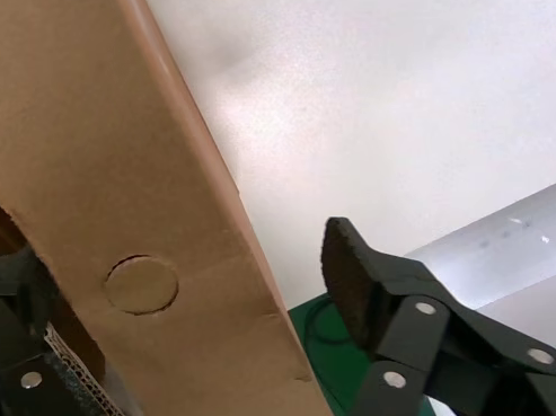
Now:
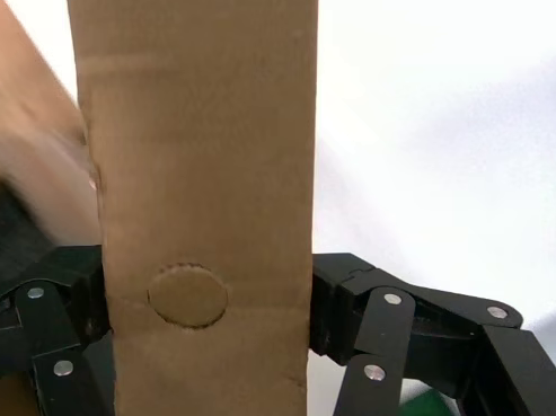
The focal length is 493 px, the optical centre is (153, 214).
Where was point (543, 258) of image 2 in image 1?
[541, 119]
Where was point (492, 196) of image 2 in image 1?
[500, 24]
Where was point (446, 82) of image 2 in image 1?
out of view
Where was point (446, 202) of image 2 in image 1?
[436, 30]
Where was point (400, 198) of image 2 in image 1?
[375, 20]
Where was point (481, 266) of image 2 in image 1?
[462, 128]
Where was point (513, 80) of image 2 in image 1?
out of view
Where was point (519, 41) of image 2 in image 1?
out of view
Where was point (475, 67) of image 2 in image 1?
out of view
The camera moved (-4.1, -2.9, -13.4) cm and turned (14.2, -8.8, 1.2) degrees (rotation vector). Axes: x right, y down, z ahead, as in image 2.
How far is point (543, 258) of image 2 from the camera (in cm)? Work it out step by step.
In image 1: (541, 119)
Lens distortion: small
With the camera's turn undone = (541, 119) rotated by (-14.2, 8.8, -1.2) degrees = (670, 228)
Shift in x = 670 - 543 = 127 px
Pixels from centre = 670 - 153 = 517 px
Depth = (focal length * move right - pixels from centre * move ahead) / shift = (493 * (-4.1) - 517 * (-13.4)) / 127 = (-2021.3 - (-6927.8)) / 127 = 4906.5 / 127 = 38.6 cm
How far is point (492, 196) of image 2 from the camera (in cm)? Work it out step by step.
In image 1: (500, 24)
Lens distortion: small
With the camera's turn undone = (500, 24) rotated by (-14.2, 8.8, -1.2) degrees = (594, 131)
Shift in x = 594 - 492 = 102 px
Pixels from centre = 594 - 153 = 441 px
Depth = (focal length * move right - pixels from centre * move ahead) / shift = (493 * (-4.1) - 441 * (-13.4)) / 102 = (-2021.3 - (-5909.4)) / 102 = 3888.1 / 102 = 38.1 cm
